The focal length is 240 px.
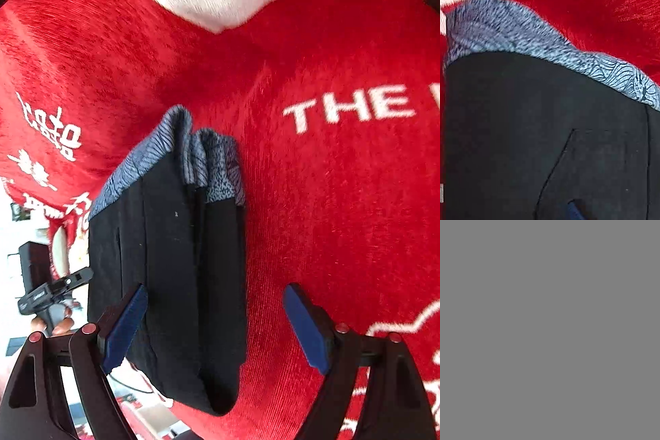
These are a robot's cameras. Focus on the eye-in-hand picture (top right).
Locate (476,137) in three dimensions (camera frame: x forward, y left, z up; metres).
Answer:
(0.104, 0.032, -0.012)

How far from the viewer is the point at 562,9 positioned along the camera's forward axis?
9.26 inches

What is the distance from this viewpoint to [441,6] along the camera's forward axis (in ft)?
0.538

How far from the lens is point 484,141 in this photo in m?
0.104

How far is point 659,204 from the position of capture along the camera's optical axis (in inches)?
8.36

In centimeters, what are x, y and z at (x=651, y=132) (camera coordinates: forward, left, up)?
(21.4, -9.6, -1.8)

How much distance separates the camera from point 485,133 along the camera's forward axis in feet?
0.345

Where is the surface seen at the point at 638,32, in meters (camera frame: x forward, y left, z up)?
(0.263, -0.106, 0.087)

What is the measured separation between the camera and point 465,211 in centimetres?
9.4

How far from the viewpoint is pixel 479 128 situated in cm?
10.5

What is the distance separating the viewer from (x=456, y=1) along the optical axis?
0.174 metres

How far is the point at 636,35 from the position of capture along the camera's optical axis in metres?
0.269
